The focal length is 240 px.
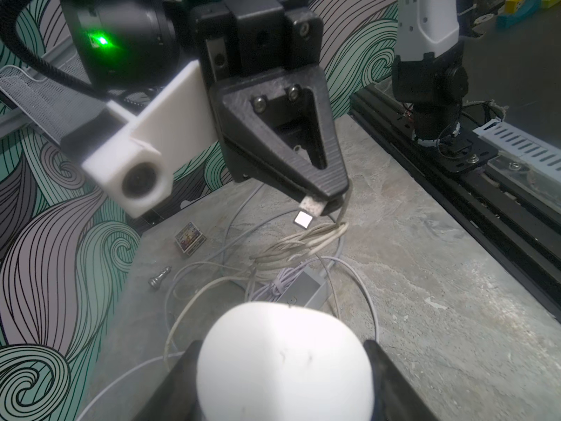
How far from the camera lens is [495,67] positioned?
18.21 inches

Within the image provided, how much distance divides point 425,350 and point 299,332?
0.255 metres

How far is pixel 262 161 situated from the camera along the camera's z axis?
0.135 metres

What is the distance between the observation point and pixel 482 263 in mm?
280

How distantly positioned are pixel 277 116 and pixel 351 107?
59.0cm

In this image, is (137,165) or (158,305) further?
(158,305)

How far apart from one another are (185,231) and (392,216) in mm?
479

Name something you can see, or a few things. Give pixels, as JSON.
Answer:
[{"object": "cable plug", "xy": [306, 213]}]

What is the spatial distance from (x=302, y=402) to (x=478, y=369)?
26.3 centimetres

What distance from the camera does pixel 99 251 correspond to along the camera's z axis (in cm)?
61.4

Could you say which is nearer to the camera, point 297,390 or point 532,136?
point 297,390

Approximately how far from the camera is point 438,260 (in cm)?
30.5

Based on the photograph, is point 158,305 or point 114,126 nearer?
point 114,126

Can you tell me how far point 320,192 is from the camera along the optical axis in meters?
0.119

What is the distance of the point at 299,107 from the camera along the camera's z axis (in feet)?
0.483

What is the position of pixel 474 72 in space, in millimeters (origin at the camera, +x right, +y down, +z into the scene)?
(394, -261, 481)

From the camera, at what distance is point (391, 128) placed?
49.1 cm

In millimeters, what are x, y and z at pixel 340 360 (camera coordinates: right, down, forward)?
(19, 46, 76)
